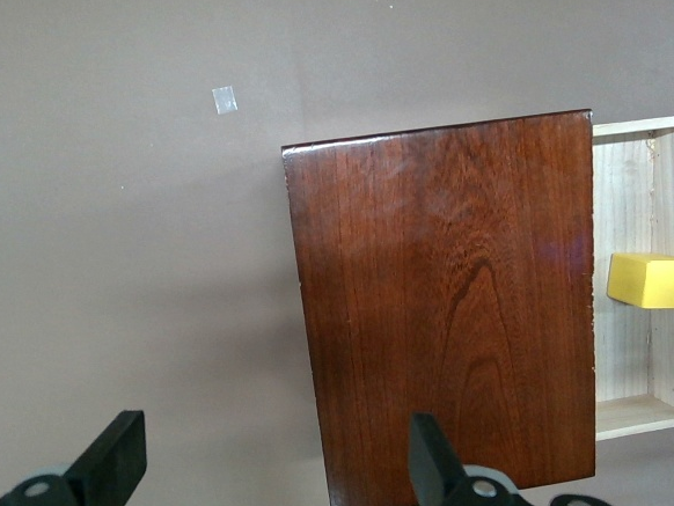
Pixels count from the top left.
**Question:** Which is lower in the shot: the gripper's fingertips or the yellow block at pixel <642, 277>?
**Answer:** the gripper's fingertips

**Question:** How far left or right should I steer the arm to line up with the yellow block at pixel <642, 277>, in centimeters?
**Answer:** 34.7 cm right

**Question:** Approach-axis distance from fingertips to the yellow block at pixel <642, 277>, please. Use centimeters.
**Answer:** 28.6 cm

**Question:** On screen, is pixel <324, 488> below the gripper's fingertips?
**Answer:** yes

